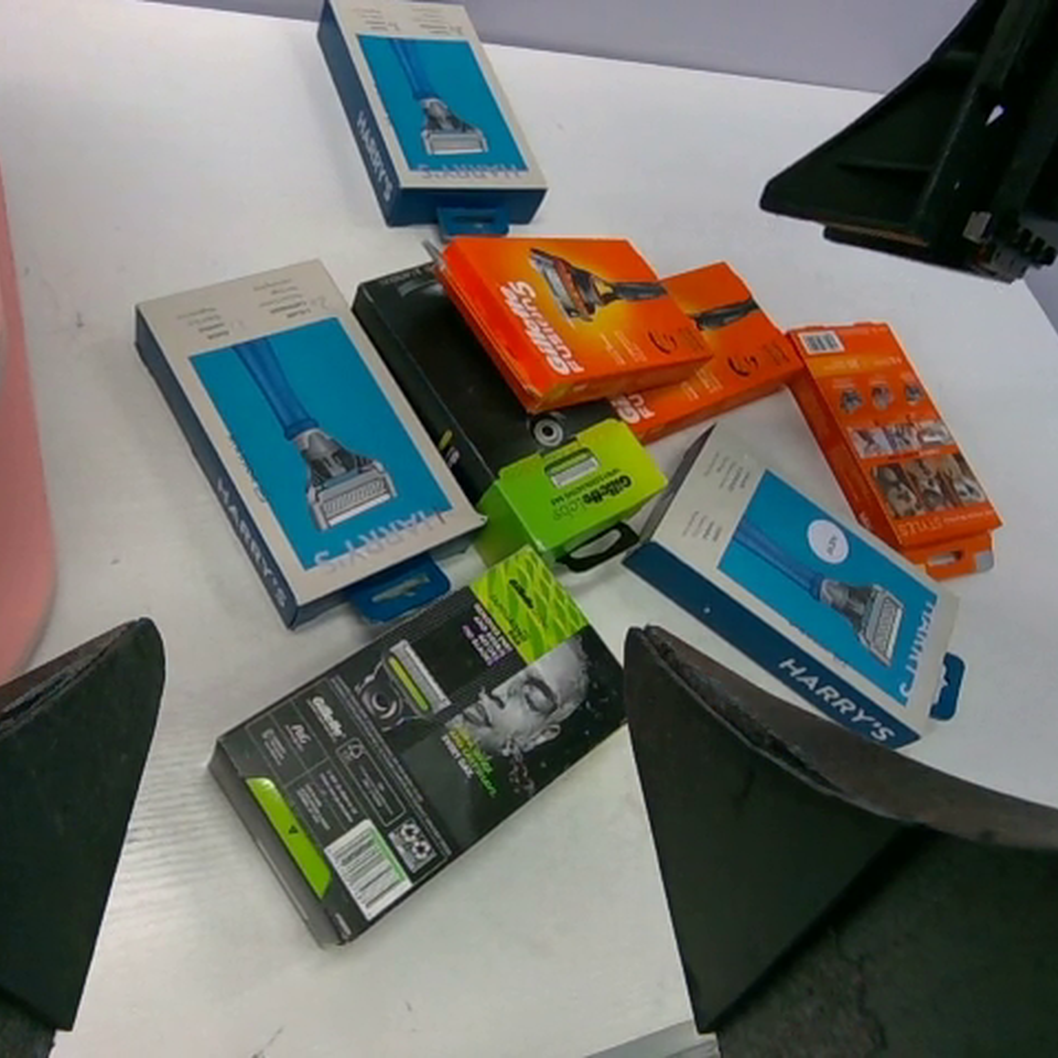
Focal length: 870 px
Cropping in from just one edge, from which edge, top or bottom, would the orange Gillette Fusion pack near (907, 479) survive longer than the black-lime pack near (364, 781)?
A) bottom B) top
A
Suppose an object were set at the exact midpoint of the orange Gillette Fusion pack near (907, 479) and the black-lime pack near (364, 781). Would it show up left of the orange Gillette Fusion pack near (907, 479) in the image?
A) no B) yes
B
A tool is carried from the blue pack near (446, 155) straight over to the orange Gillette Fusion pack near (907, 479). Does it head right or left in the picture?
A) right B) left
A
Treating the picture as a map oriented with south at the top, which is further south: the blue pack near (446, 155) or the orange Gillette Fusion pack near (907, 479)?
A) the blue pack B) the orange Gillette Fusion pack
A
